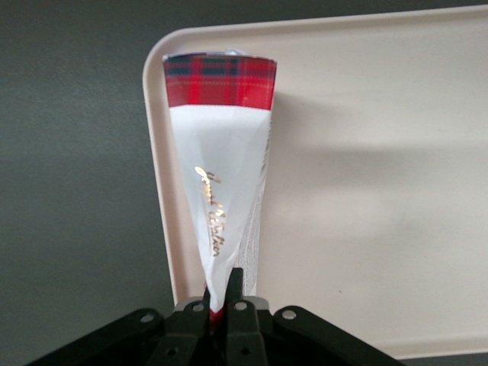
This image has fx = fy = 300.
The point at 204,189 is 108 millimetres above the table.
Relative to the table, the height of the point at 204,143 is 106 millimetres.
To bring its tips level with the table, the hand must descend 73 millimetres.
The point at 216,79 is 104 millimetres above the table.
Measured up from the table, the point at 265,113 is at 101 millimetres.
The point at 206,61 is 104 millimetres above the table.
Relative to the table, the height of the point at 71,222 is 0 millimetres.
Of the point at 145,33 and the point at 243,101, the point at 145,33 is lower.
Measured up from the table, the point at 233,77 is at 104 millimetres.
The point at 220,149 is 106 millimetres above the table.
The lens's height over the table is 223 millimetres.
